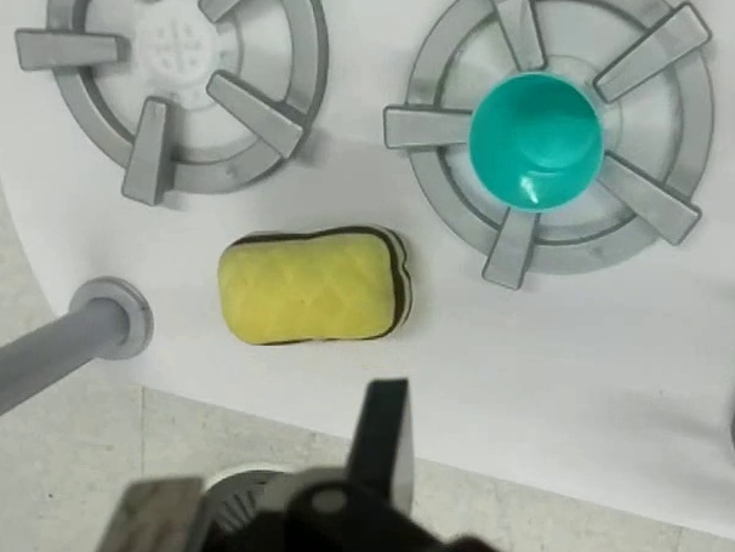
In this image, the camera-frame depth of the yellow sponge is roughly 43 centimetres.
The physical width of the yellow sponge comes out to 5 centimetres.
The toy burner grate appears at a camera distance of 39 centimetres.
